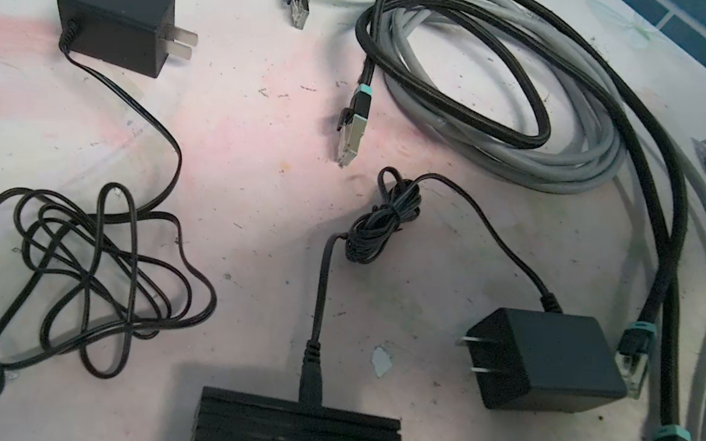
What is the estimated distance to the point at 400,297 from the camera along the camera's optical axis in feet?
0.651

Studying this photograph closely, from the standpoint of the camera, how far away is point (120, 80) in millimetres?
214

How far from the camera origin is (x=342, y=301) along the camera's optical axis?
184 millimetres

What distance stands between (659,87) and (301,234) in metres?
0.417

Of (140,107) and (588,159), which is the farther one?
(588,159)

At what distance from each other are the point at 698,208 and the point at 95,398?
1.352ft

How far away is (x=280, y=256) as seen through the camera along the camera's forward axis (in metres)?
0.186

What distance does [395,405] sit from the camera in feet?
0.539

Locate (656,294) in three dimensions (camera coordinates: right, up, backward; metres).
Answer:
(0.160, -0.041, -0.254)

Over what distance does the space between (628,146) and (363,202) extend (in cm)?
21.6

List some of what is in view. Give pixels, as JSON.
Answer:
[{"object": "power lead", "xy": [309, 379]}]

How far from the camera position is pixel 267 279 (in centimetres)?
17.6

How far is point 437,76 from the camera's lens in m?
0.332

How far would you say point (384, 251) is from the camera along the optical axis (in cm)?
21.2

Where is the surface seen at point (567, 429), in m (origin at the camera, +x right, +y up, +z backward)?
(0.094, -0.088, -0.191)

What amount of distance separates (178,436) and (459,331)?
134 millimetres

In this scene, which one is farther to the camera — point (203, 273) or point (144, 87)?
point (144, 87)

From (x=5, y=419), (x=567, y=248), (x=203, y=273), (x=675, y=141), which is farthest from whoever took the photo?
(x=675, y=141)
